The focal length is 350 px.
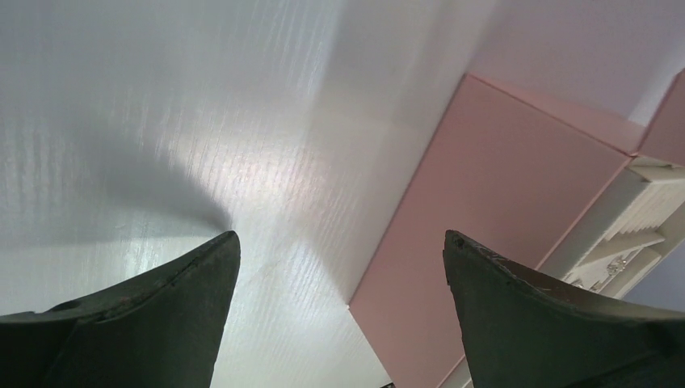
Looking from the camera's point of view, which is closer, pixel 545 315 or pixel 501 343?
pixel 545 315

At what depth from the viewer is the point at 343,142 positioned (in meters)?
0.153

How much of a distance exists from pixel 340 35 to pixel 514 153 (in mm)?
88

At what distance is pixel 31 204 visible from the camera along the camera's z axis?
0.106 m

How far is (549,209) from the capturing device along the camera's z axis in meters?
0.140

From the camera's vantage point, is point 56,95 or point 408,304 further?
point 408,304

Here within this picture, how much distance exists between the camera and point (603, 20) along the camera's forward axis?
0.192 meters

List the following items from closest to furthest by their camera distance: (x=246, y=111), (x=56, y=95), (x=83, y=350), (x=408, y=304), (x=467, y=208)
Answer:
(x=83, y=350) < (x=56, y=95) < (x=246, y=111) < (x=467, y=208) < (x=408, y=304)

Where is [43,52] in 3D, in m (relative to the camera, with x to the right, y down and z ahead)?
(-0.075, -0.036, 0.086)

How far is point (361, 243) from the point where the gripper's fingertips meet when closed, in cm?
6.0

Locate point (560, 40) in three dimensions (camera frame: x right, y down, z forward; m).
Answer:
(0.115, -0.083, 0.184)

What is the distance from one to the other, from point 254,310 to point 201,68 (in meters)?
0.138

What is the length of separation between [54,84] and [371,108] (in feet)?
0.349

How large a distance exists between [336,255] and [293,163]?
7.5 cm

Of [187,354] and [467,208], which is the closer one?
[187,354]

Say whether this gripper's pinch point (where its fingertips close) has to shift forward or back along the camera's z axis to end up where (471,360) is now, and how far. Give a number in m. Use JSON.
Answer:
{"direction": "back", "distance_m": 0.032}

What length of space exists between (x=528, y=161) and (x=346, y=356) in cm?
23.5

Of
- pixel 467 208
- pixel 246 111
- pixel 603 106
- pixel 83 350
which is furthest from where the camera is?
pixel 603 106

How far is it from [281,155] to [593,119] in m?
0.153

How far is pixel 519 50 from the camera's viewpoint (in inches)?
6.82

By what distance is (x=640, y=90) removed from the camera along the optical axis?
270 millimetres

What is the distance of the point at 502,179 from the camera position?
0.154 meters

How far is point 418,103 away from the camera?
0.160 metres

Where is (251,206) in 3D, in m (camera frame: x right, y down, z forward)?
(-0.040, 0.005, 0.149)

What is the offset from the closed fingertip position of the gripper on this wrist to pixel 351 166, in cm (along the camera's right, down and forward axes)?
(0.5, -3.2, 1.5)

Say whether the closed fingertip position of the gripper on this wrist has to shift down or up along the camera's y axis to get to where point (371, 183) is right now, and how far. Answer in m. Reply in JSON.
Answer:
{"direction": "up", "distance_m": 0.024}

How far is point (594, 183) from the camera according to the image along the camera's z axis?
0.128 m
